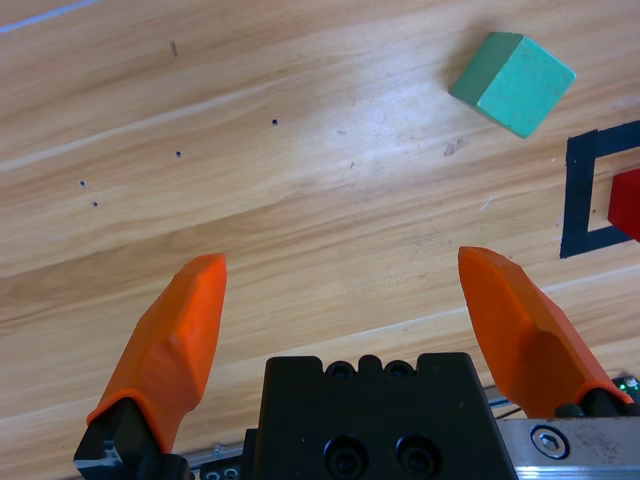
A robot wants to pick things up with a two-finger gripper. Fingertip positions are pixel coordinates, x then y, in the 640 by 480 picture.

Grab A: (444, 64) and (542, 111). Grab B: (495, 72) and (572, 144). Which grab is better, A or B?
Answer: A

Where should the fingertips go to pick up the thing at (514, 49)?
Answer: [[467, 123], [533, 34]]

